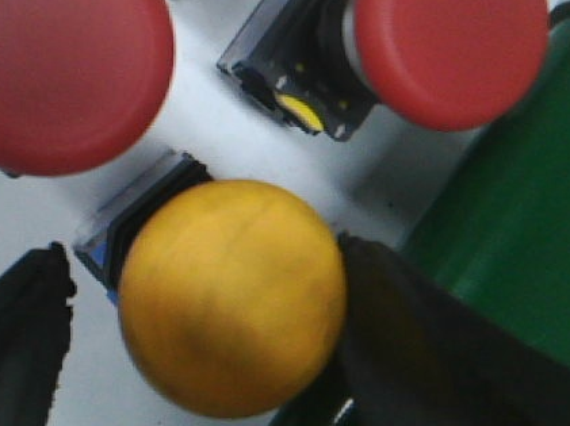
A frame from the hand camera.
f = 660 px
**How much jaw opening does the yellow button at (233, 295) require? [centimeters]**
3.8 centimeters.

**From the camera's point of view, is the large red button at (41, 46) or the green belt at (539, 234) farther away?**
The green belt.

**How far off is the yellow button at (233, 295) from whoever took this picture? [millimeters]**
106 millimeters.

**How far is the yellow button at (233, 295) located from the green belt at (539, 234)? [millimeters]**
66 millimeters.

